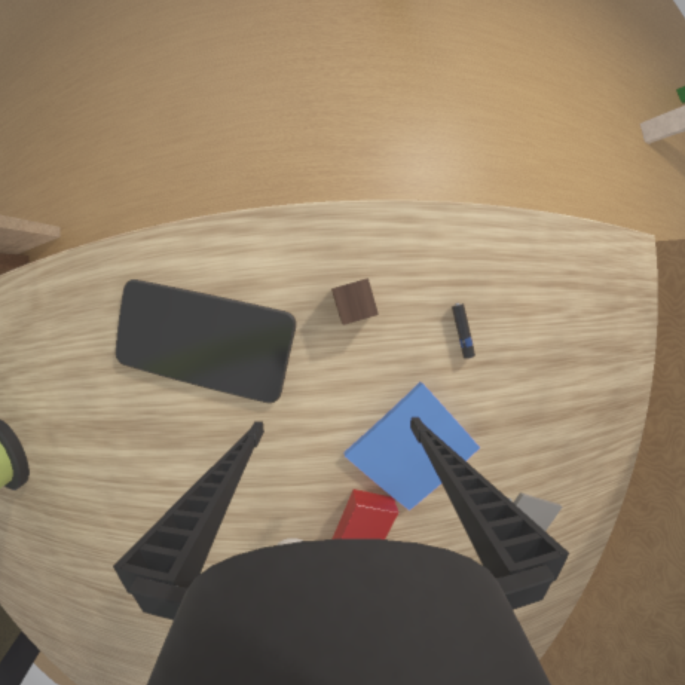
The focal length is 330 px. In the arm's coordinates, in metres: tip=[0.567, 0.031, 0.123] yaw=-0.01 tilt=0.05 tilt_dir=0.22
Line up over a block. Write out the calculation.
Block: pixel (354, 302)
Where the gripper would land: (331, 386)
Offset right in the picture ≈ 0.017 m
Offset up in the picture ≈ 0.065 m
Picture right, in the arm's axes = (cos(yaw), sin(yaw)) = (cos(-0.01), sin(-0.01)) = (1.000, -0.010)
Picture up, in the arm's axes = (-sin(yaw), cos(yaw)) = (0.010, 1.000)
Move = offset right * picture right + offset up * picture up = 0.017 * (1.000, -0.010) + 0.065 * (0.010, 1.000) = (0.018, 0.065) m
New position = tip + move = (0.567, 0.031) + (0.018, 0.065) = (0.585, 0.096) m
Length of the move = sqrt(0.018^2 + 0.065^2) = 0.067 m
Lined up before the move (within 0.02 m)? 0.067 >= 0.02, so no
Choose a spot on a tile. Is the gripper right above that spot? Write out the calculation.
Tile: pixel (401, 453)
Where the gripper would land: (331, 386)
Offset right in the picture ≈ 0.058 m
Offset up in the picture ≈ -0.059 m
Picture right, in the arm's axes = (cos(yaw), sin(yaw)) = (cos(-0.01), sin(-0.01)) = (1.000, -0.010)
Picture up, in the arm's axes = (-sin(yaw), cos(yaw)) = (0.010, 1.000)
Move = offset right * picture right + offset up * picture up = 0.058 * (1.000, -0.010) + (-0.059) * (0.010, 1.000) = (0.057, -0.060) m
New position = tip + move = (0.567, 0.031) + (0.057, -0.060) = (0.624, -0.029) m
Length of the move = sqrt(0.057^2 + (-0.060)^2) = 0.083 m
Lined up (within 0.02 m)? 0.083 >= 0.02, so no
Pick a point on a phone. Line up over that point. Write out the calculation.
Phone: pixel (205, 339)
Where the gripper would land: (331, 386)
Offset right in the picture ≈ -0.094 m
Offset up in the picture ≈ 0.041 m
Picture right, in the arm's axes = (cos(yaw), sin(yaw)) = (cos(-0.01), sin(-0.01)) = (1.000, -0.010)
Picture up, in the arm's axes = (-sin(yaw), cos(yaw)) = (0.010, 1.000)
Move = offset right * picture right + offset up * picture up = -0.094 * (1.000, -0.010) + 0.041 * (0.010, 1.000) = (-0.094, 0.042) m
New position = tip + move = (0.567, 0.031) + (-0.094, 0.042) = (0.473, 0.073) m
Length of the move = sqrt((-0.094)^2 + 0.042^2) = 0.103 m
Lined up before the move (within 0.02 m)? 0.103 >= 0.02, so no
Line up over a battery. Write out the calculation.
Battery: pixel (462, 330)
Where the gripper would land: (331, 386)
Offset right in the picture ≈ 0.104 m
Offset up in the picture ≈ 0.043 m
Picture right, in the arm's axes = (cos(yaw), sin(yaw)) = (cos(-0.01), sin(-0.01)) = (1.000, -0.010)
Picture up, in the arm's axes = (-sin(yaw), cos(yaw)) = (0.010, 1.000)
Move = offset right * picture right + offset up * picture up = 0.104 * (1.000, -0.010) + 0.043 * (0.010, 1.000) = (0.104, 0.042) m
New position = tip + move = (0.567, 0.031) + (0.104, 0.042) = (0.671, 0.073) m
Length of the move = sqrt(0.104^2 + 0.042^2) = 0.112 m
Lined up before the move (within 0.02 m)? 0.112 >= 0.02, so no
